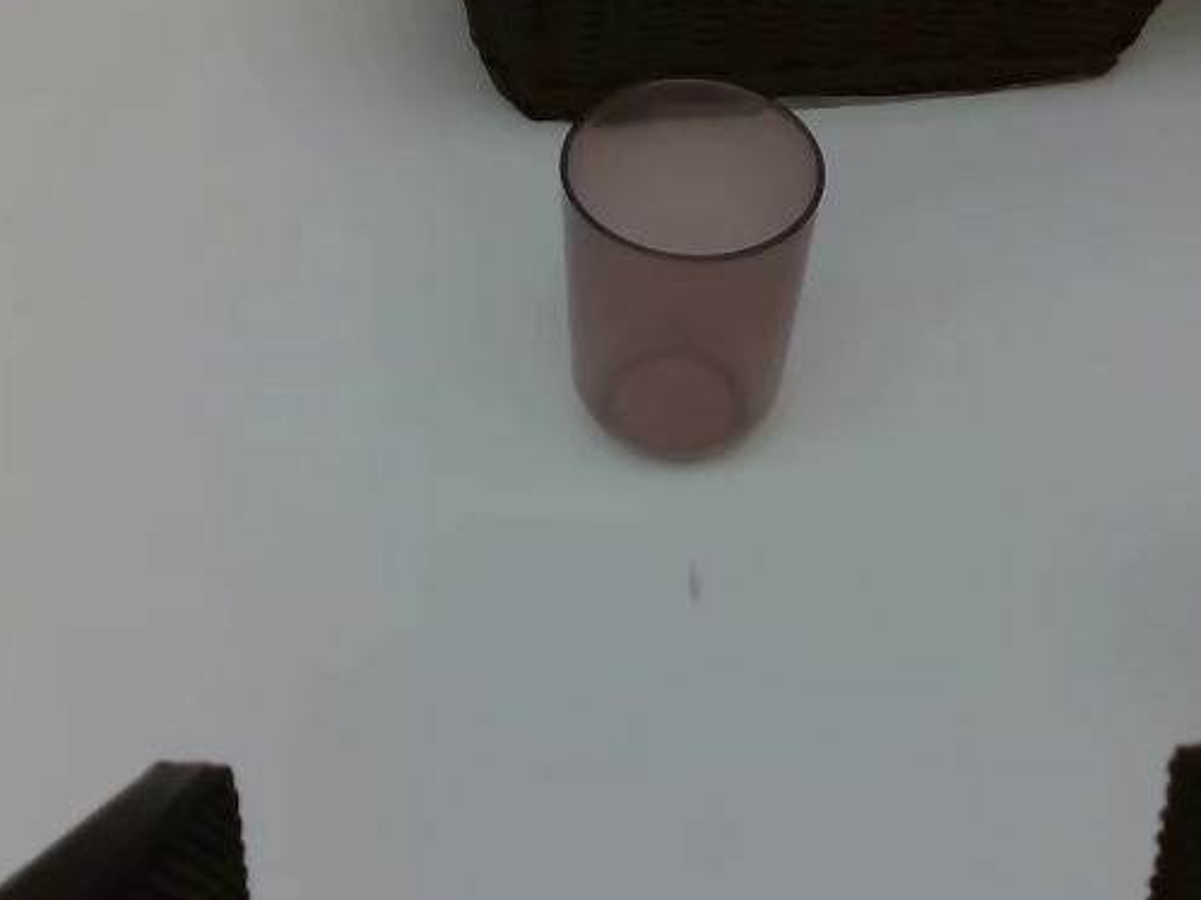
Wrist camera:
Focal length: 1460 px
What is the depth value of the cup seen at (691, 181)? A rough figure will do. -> 0.40 m
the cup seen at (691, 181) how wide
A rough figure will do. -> 0.06 m
